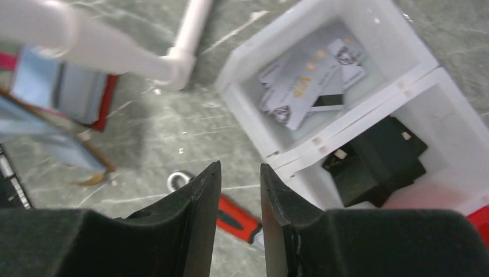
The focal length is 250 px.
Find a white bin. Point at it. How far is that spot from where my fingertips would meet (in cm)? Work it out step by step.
Where the fingertips would meet: pixel (239, 168), depth ≈ 14.9 cm
White bin: pixel (399, 62), depth ≈ 24.7 cm
Ahead = object depth - fingertip depth = 24.7 - 14.9 = 9.8 cm
Right of the fingertips ≈ 15.6 cm
Down from the fingertips ≈ -9.3 cm
Total distance = √(ahead² + right² + down²) = √(9.8² + 15.6² + (-9.3)²) = 20.6 cm
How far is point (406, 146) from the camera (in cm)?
28.7
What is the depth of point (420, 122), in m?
0.284
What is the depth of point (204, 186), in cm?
10.2
